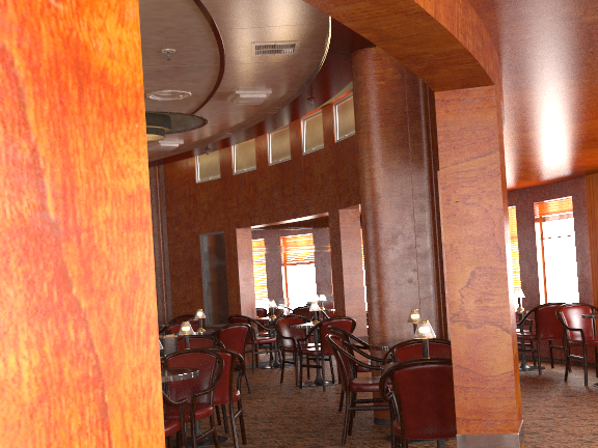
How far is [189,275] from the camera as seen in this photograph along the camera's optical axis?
571 inches

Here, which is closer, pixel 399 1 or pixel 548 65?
pixel 399 1

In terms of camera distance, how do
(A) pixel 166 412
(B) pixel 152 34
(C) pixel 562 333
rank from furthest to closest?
1. (C) pixel 562 333
2. (B) pixel 152 34
3. (A) pixel 166 412

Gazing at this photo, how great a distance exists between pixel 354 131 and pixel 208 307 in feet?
16.0

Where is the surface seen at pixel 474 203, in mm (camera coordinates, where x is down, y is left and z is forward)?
(-88, -773, 4035)

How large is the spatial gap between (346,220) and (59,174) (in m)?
9.61

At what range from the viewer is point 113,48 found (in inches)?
59.0

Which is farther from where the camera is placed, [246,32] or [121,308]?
[246,32]

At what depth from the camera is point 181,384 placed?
21.0 feet

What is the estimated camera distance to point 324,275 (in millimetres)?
14635

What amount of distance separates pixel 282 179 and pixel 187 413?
6793 millimetres

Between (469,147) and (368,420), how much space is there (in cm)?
433

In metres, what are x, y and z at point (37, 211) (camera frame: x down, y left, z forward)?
(-0.02, 0.38, 1.34)

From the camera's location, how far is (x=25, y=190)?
1321 mm

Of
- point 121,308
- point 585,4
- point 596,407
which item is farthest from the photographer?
point 596,407

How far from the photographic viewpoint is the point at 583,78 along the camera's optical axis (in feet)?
16.4

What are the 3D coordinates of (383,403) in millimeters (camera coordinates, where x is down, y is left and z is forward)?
(1504, -706, 7618)

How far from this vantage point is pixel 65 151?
4.57 feet

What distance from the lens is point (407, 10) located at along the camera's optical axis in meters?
2.81

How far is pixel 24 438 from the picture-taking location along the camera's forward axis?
1277 mm

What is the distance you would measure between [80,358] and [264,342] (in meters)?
11.6

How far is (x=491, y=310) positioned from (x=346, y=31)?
375cm

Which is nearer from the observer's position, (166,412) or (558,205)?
(166,412)
